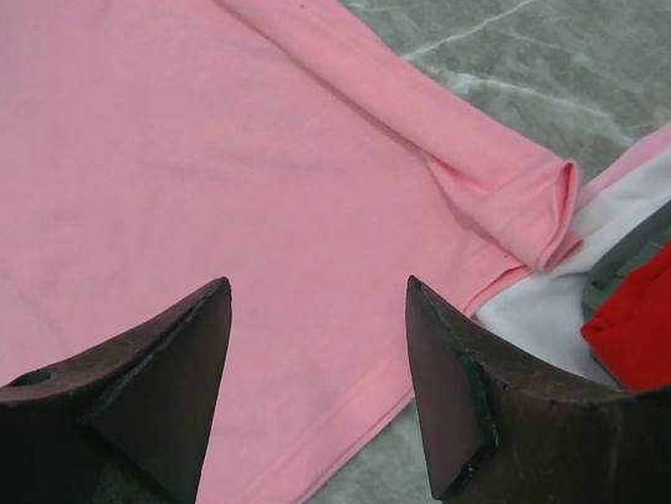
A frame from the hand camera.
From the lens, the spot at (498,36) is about 27 centimeters away.
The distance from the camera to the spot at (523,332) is 22 centimeters.
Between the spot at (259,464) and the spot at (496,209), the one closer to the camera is the spot at (496,209).
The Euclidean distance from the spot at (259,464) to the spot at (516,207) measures 19 centimeters.
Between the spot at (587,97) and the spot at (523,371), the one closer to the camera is the spot at (523,371).
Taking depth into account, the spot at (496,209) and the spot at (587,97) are 10 centimeters apart.
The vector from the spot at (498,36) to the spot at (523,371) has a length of 25 centimeters.
